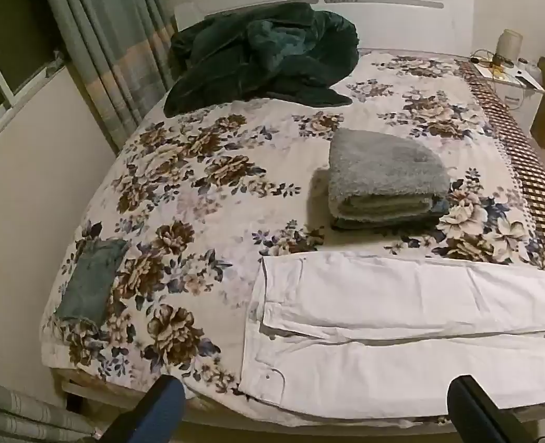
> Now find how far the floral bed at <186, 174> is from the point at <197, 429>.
933 millimeters
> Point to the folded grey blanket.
<384, 179>
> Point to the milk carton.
no milk carton visible
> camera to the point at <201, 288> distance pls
800 millimeters
